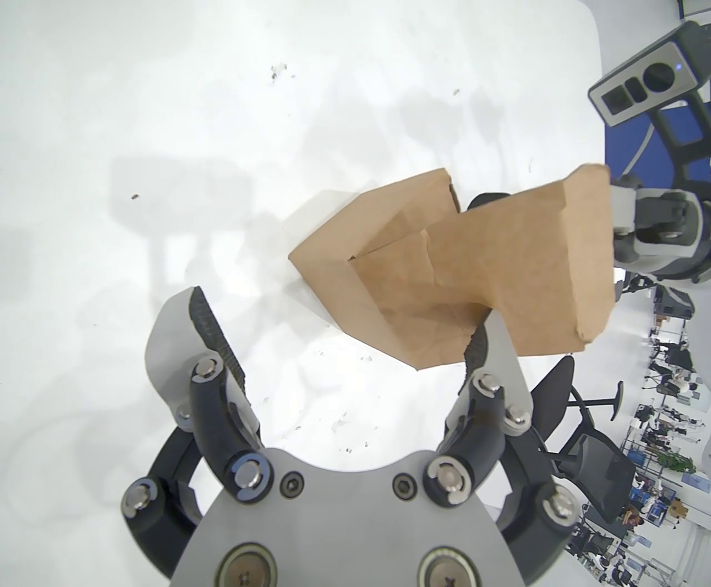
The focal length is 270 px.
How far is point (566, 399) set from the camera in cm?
139.5

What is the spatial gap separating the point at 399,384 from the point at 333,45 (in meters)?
0.284

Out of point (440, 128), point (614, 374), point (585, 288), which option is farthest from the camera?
point (614, 374)

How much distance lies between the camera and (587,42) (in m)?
0.362

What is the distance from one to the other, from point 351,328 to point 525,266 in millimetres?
117

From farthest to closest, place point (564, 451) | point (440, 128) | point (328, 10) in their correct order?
1. point (564, 451)
2. point (440, 128)
3. point (328, 10)

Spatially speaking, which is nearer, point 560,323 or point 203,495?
point 560,323

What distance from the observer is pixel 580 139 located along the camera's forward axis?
391mm

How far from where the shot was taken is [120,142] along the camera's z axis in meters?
0.125

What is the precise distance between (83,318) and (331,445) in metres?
0.202

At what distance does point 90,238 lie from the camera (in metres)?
0.125

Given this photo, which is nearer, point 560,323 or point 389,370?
point 560,323

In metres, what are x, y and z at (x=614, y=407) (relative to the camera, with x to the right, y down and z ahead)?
(1.414, 0.564, 1.297)

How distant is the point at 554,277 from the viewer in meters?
0.103

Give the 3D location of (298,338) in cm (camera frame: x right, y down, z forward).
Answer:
(-3.6, 2.8, 19.9)

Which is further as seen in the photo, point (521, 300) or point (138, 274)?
point (138, 274)

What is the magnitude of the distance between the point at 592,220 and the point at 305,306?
16.5 cm

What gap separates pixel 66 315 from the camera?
0.406 feet

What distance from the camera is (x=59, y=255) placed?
0.119m

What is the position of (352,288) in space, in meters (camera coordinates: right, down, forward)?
(0.004, -0.007, 0.148)

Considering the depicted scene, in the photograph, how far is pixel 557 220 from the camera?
9.2cm

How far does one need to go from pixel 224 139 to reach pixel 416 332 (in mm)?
156

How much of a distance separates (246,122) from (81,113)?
8.0 centimetres
